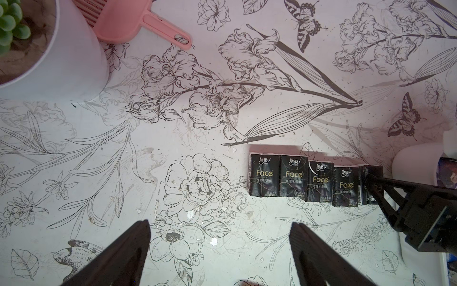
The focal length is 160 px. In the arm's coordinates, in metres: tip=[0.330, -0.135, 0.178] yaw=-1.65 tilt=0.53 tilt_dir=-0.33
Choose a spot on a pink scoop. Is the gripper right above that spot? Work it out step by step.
Pink scoop: pixel (138, 22)
Spot straight below the gripper: (207, 178)
Gap right in the image ≈ -0.105 m
Gap up in the image ≈ 0.227 m
Image right, in the arm's axes = (cos(yaw), sin(yaw)) = (cos(-1.65), sin(-1.65)) = (-0.079, -0.997)
Image up, in the arm's axes = (-sin(yaw), cos(yaw)) = (0.997, -0.079)
Move = gap right · image right + gap up · image up = -0.105 · (-0.079, -0.997) + 0.227 · (0.997, -0.079) = (0.235, 0.087) m
Goal = tip + move = (0.330, -0.135) + (0.235, 0.087) = (0.565, -0.048) m
Length of the move = √(0.235² + 0.087²) = 0.251 m
Lined up (within 0.02 m)? 0.251 ≥ 0.02, so no
